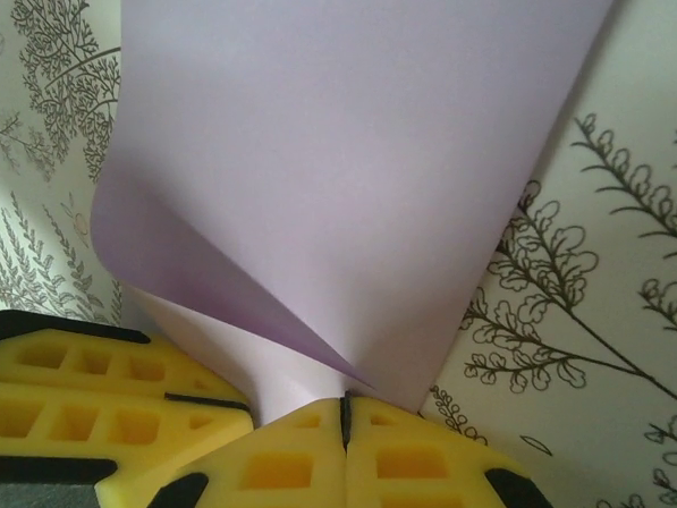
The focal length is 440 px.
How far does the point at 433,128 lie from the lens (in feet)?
0.214

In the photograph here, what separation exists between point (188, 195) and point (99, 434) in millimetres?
55

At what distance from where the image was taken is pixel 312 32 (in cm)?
7.3

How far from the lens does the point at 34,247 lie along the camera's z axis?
180 millimetres

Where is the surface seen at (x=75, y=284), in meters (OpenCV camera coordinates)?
(-0.098, 0.011, 0.165)

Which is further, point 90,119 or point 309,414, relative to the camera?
point 90,119

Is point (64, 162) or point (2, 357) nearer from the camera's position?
point (2, 357)

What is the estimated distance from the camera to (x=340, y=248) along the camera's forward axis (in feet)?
0.271

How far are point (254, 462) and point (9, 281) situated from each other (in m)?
0.207

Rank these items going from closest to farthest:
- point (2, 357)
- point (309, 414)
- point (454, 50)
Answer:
1. point (454, 50)
2. point (309, 414)
3. point (2, 357)

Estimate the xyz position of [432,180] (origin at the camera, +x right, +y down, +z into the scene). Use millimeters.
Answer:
(14, -11, 68)

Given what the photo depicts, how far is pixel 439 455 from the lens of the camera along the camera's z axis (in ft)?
0.228

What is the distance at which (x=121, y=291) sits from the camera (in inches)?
5.66

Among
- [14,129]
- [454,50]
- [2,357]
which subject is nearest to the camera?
[454,50]

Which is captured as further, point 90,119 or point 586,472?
point 90,119

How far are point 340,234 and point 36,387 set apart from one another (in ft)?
0.251

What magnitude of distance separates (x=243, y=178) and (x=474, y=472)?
6.8cm

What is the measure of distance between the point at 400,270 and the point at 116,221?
9.6 centimetres

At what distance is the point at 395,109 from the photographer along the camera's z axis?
0.223ft

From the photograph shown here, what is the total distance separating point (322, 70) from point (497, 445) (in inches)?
2.76

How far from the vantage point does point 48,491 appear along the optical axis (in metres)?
0.078

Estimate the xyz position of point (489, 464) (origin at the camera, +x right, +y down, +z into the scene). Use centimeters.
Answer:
(2.2, 3.0, 6.4)

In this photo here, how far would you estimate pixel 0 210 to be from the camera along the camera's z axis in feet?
0.626
